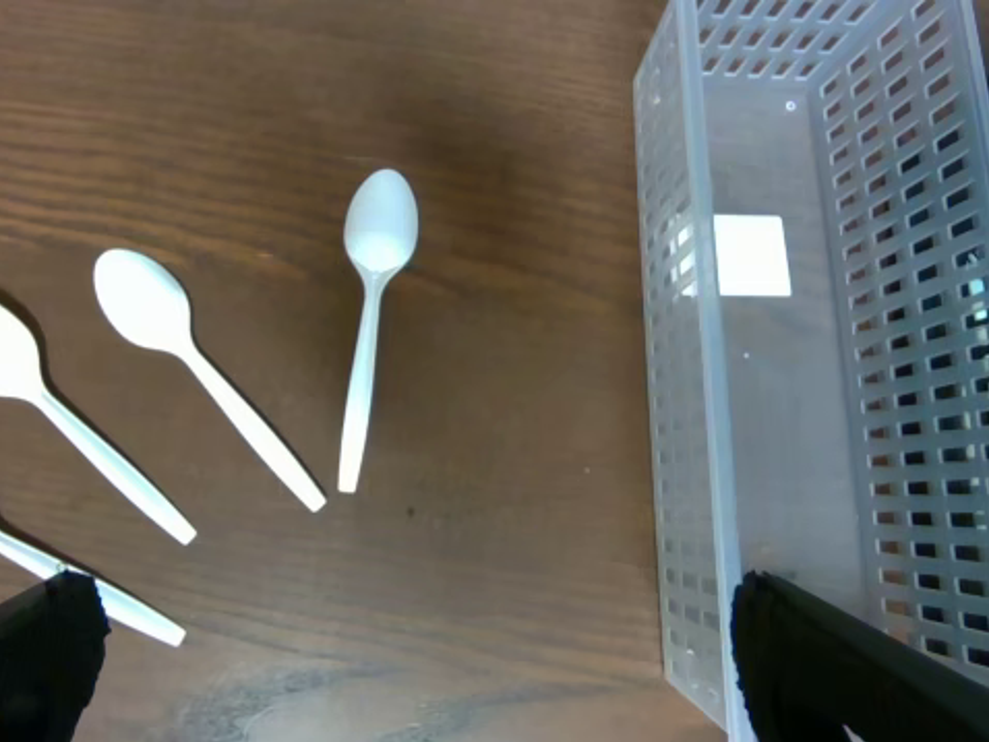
The left/right displacement of the white spoon near [141, 292] relative to the tool tip is 133 millimeters to the left.
The left/right displacement of the white container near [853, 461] relative to the tool tip is 224 millimeters to the right.
Along where the gripper points, the separation between its tips and the white container is 212 millimeters.
Depth-wise, along the approach, the white spoon near [141, 292] lies in front of the fingers by 245 millimeters.
